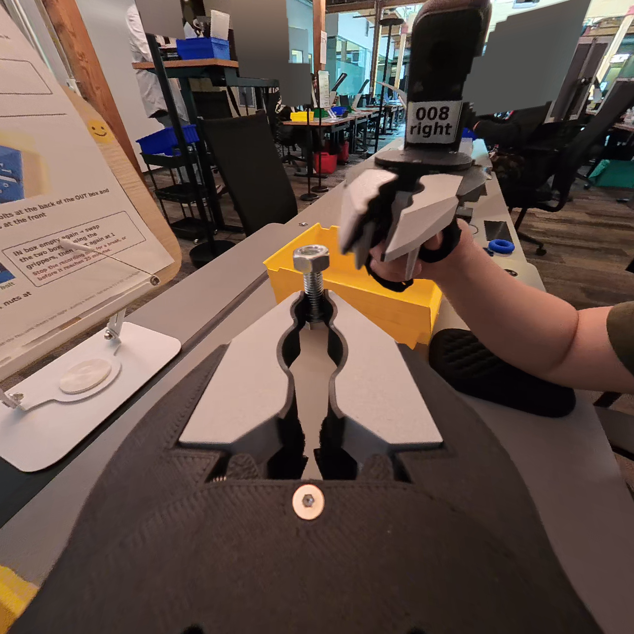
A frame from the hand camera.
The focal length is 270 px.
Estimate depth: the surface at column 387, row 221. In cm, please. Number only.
20.1

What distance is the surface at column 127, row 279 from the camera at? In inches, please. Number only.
12.8

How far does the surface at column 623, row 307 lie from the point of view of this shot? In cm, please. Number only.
29.1

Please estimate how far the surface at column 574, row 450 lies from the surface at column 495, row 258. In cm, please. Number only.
50.2

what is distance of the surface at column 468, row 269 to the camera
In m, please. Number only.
0.308

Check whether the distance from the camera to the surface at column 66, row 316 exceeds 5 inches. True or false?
True.

